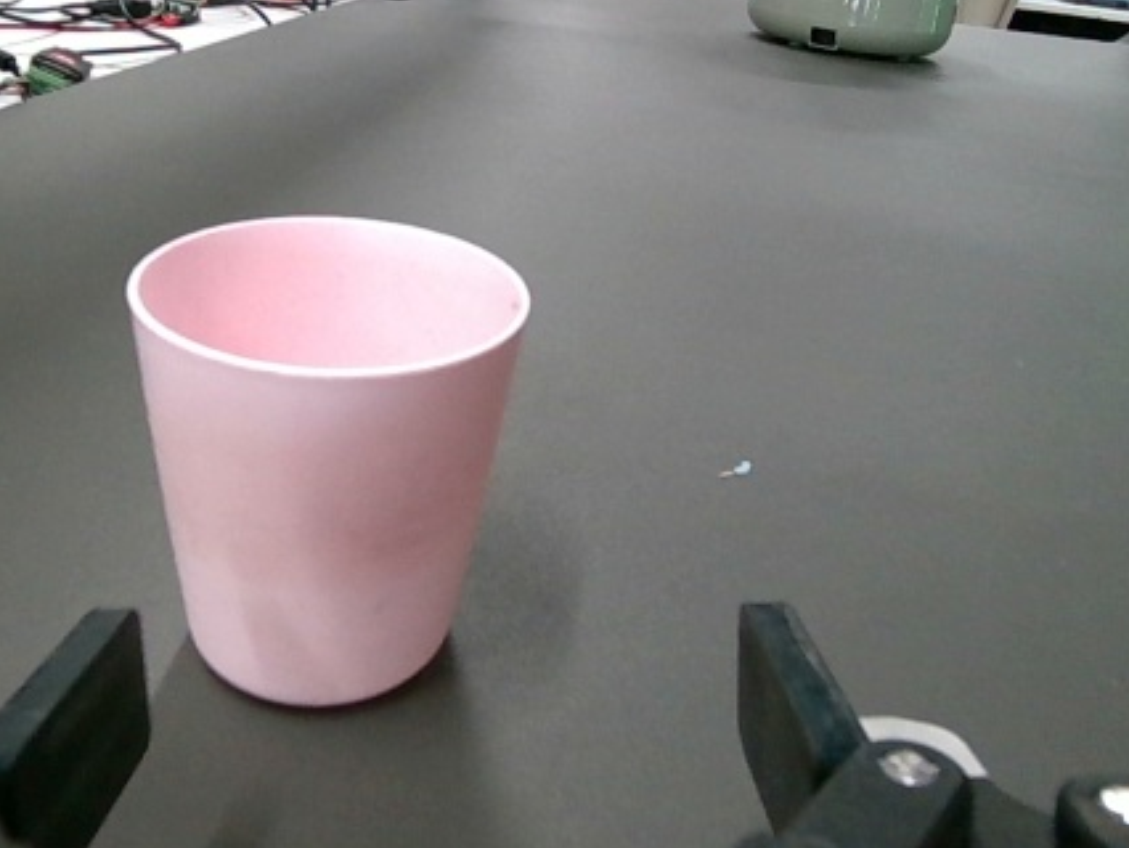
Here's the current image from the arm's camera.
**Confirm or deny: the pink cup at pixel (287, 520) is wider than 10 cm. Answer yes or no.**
no

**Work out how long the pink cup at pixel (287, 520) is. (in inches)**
3.9 in or so.

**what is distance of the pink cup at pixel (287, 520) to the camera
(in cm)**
17.8 cm or so.

